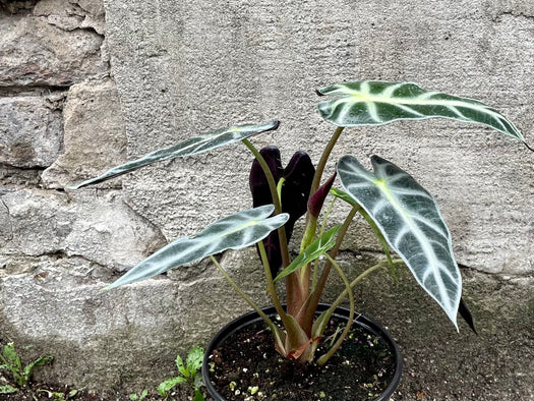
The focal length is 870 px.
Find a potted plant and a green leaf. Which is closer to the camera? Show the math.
Potted plant: at (304, 332), depth ≈ 74.5 cm
Green leaf: at (403, 105), depth ≈ 62.4 cm
Depths: 62.4 < 74.5
Closer to the camera: green leaf
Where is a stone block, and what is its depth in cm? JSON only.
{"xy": [89, 134], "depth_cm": 84.1}
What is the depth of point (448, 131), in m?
0.822
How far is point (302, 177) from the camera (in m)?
0.735
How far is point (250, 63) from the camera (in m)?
0.812
